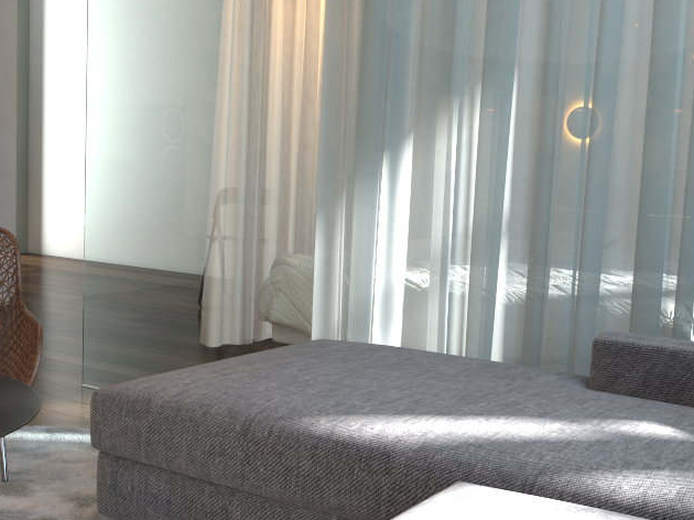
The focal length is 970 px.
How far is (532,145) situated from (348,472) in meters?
1.34

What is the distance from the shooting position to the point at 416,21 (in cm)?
307

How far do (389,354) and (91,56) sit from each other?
195cm

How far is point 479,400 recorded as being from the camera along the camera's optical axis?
7.15 ft

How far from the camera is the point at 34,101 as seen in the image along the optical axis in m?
9.01

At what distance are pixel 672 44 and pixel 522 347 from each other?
0.96 m

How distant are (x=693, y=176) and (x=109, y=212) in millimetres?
2251

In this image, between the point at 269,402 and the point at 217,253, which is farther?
the point at 217,253

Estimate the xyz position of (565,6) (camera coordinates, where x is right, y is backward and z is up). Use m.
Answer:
(0.63, -2.80, 0.73)

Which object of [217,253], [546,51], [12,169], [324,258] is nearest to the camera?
[546,51]

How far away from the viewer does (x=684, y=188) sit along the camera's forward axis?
8.69 ft

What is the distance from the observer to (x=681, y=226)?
2658 millimetres

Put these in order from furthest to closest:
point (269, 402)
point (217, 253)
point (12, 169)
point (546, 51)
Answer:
point (12, 169) > point (217, 253) > point (546, 51) > point (269, 402)

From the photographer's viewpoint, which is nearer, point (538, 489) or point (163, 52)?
point (538, 489)

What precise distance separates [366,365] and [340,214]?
0.87 meters

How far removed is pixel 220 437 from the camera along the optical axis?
82.2 inches

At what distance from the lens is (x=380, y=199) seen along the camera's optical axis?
3.18m

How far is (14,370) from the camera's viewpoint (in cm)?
307

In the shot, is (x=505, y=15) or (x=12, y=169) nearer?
(x=505, y=15)

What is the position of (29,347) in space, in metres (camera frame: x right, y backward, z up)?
(-0.97, -2.98, -0.27)

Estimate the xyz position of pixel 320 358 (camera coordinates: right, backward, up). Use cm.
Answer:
(-7, -259, -26)

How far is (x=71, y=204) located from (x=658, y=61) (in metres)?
7.00

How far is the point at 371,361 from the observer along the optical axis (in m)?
2.56
